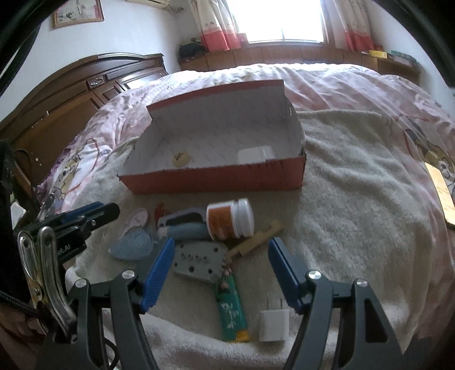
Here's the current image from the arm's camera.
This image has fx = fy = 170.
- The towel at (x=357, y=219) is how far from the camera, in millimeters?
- around 155 mm
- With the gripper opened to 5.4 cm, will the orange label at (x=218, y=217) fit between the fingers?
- yes
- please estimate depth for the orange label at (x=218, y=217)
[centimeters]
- around 17 cm
